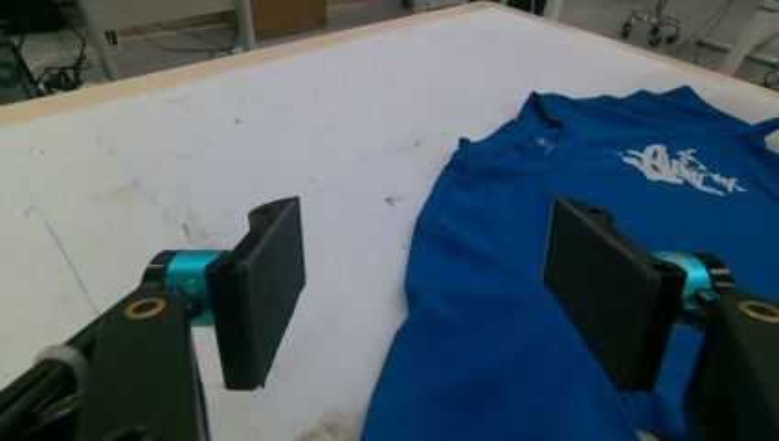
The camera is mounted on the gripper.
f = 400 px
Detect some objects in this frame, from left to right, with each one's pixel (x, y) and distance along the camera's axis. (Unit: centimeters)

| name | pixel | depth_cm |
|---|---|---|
| black cable | [54, 78] | 153.6 |
| blue t-shirt | [484, 350] | 18.9 |
| rolling chair base | [656, 19] | 276.9 |

